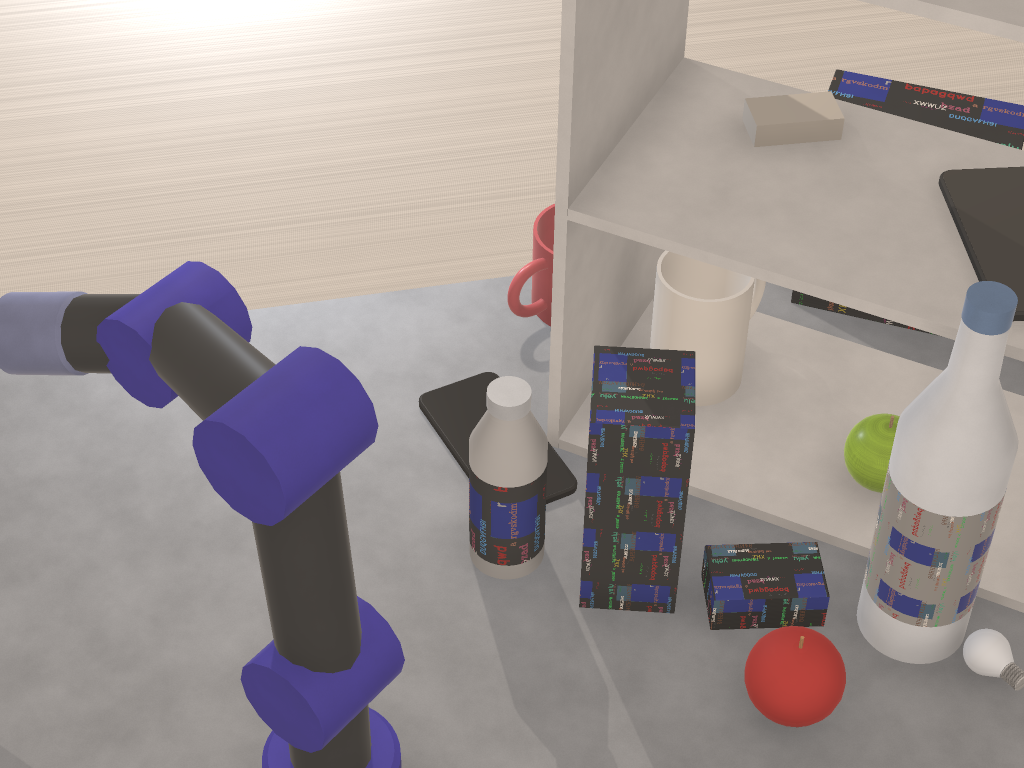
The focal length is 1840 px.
farther from camera (the point at [764, 230] vs the point at [936, 355]):
point at [936, 355]
farther from camera (the point at [702, 287] vs the box @ [637, 477]):
point at [702, 287]
farther from camera (the bottle @ [507, 483] vs the point at [526, 109]):
point at [526, 109]
farther from camera (the block @ [793, 119] vs the point at [982, 379]):
block @ [793, 119]
distance camera to the point at [416, 641] (meters):
1.28
distance from camera to the point at [439, 420] (meters):
1.43
the bottle @ [507, 483] → the point at [526, 109] length (meters):
0.69
